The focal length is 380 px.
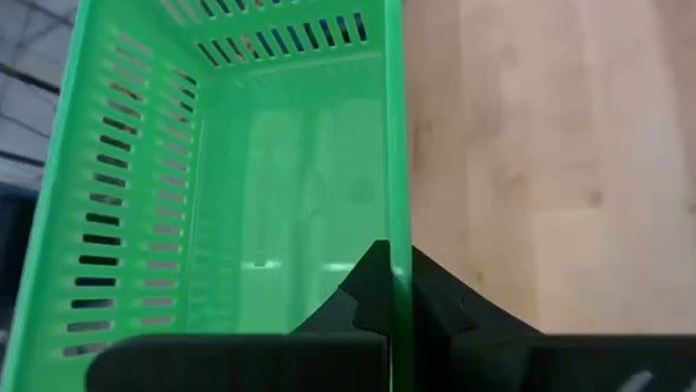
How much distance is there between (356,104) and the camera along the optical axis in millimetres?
192

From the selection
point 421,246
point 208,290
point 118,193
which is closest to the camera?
point 118,193

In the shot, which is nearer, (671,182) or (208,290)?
(208,290)

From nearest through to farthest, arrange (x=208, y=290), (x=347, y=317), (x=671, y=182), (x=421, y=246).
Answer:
(x=347, y=317) < (x=208, y=290) < (x=671, y=182) < (x=421, y=246)

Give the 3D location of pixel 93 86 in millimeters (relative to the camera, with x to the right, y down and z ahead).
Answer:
(-102, -44, 152)

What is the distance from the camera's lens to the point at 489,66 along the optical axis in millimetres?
320

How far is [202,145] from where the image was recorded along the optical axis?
0.663ft

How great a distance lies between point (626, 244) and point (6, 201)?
2312 mm

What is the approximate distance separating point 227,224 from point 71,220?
6.6cm

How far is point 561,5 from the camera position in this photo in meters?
0.300

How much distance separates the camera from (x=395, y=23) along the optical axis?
108 mm

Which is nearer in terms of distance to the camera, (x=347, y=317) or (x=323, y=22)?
(x=347, y=317)

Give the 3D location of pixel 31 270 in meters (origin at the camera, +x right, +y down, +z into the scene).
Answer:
(-0.107, 0.025, 0.129)

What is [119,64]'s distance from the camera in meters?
0.163

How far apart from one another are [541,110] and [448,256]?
0.445 feet

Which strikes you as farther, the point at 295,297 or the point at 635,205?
the point at 635,205

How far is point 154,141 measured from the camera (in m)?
0.177

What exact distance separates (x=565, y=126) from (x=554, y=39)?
0.077 m

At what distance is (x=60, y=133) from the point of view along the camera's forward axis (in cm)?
14.0

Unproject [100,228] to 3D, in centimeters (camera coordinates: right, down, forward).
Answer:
(-9.7, 1.3, 14.9)

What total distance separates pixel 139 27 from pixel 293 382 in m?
0.189

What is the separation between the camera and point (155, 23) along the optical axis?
18.0 centimetres

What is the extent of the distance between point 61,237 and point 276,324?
0.298 ft
